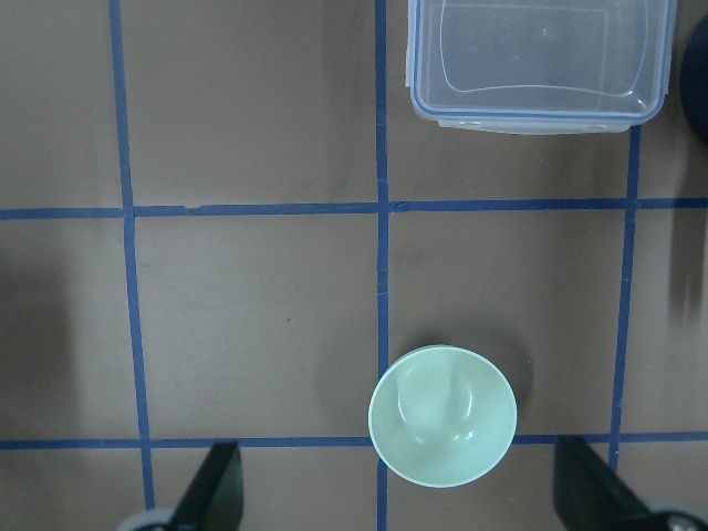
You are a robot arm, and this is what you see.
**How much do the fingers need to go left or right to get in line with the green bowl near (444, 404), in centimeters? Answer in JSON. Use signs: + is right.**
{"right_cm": 7.5}

